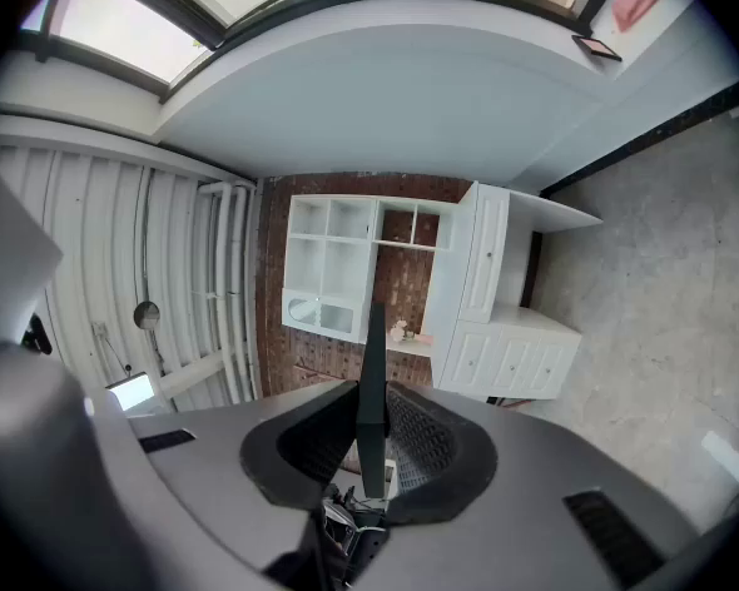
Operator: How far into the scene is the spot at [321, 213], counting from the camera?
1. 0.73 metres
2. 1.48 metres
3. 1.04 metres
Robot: 2
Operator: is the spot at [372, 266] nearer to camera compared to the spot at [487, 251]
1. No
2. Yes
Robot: 1
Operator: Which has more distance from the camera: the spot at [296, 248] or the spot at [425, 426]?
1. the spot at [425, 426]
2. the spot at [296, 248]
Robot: 2
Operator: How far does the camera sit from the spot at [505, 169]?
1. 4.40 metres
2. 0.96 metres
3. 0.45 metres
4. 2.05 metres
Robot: 2
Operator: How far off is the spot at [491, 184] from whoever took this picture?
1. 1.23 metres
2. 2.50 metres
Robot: 1
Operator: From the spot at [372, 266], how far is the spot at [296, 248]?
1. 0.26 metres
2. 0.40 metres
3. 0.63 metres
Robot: 3
